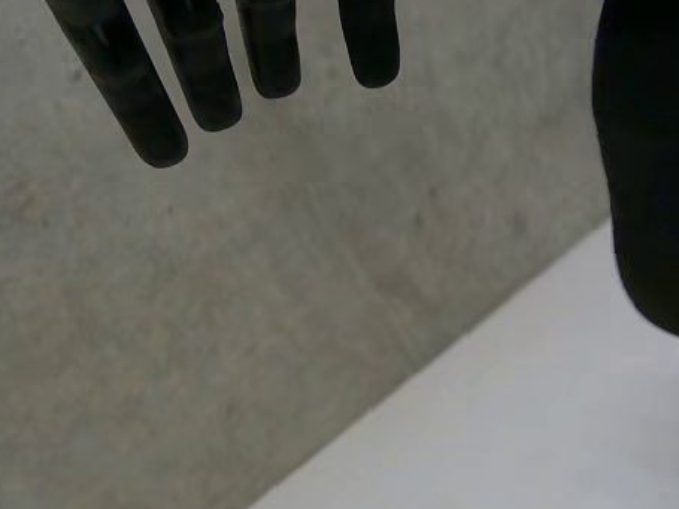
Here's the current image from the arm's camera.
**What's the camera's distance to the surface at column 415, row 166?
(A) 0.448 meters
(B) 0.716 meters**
B

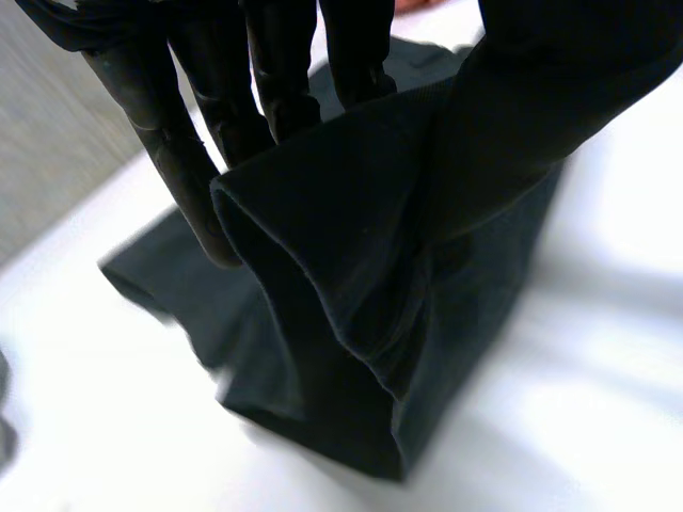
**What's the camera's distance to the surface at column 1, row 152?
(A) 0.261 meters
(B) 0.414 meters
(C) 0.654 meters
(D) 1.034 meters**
C

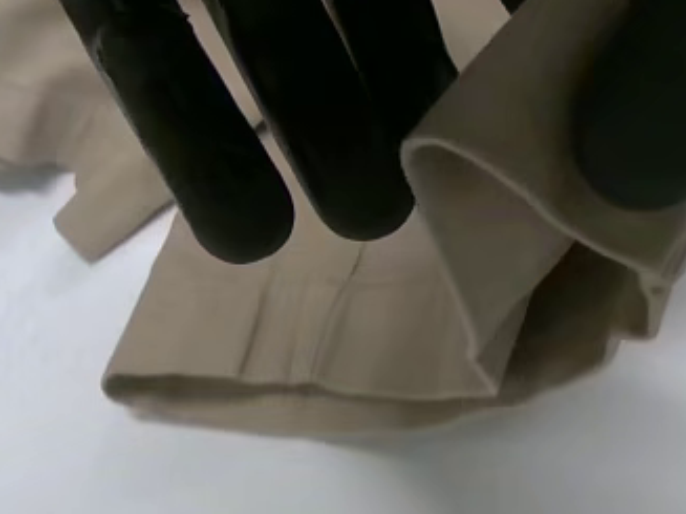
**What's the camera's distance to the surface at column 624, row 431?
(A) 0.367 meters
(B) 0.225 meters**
B

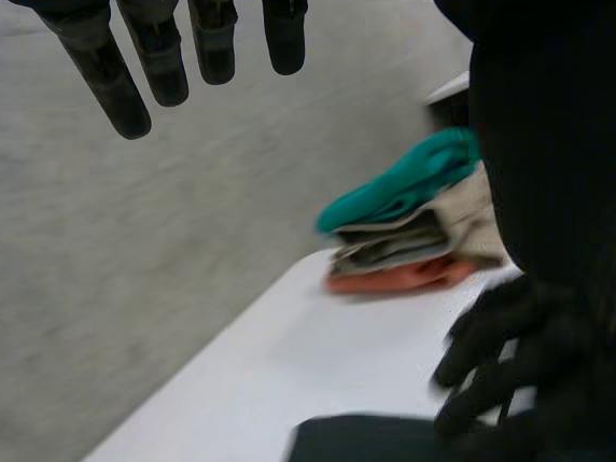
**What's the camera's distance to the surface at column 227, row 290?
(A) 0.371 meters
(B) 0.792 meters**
B

